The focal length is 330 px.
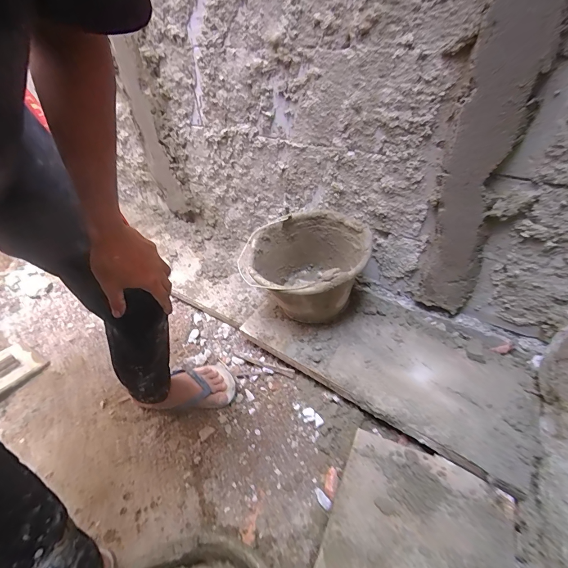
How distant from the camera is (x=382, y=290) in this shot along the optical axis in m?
0.99

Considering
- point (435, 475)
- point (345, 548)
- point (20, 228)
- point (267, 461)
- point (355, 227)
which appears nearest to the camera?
point (20, 228)

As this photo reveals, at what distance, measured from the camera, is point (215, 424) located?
2.718 ft

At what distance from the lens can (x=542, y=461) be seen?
611mm

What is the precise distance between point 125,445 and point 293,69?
96.5 centimetres

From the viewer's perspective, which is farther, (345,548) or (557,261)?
(557,261)

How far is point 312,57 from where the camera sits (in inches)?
27.12

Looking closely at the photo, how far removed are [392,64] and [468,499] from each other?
0.84 m

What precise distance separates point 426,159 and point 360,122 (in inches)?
6.48

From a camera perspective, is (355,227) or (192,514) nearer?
(192,514)

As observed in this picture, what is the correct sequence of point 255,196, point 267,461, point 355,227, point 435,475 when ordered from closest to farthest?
point 435,475, point 267,461, point 355,227, point 255,196

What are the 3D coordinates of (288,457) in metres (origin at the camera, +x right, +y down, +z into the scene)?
(0.010, 0.405, 0.763)

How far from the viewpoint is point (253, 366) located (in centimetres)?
91.2

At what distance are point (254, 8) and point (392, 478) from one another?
1014 mm

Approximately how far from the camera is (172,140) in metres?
1.05

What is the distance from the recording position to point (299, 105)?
0.77 m

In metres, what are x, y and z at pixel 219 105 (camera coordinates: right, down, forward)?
(-0.175, -0.482, 0.882)

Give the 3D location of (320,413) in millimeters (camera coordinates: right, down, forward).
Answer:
(91, 323, 810)

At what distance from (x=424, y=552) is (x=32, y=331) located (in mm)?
1184

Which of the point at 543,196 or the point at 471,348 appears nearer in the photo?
the point at 543,196

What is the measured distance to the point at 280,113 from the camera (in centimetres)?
80.7

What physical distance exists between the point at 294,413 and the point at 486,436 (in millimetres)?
418

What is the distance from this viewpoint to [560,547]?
0.49 metres
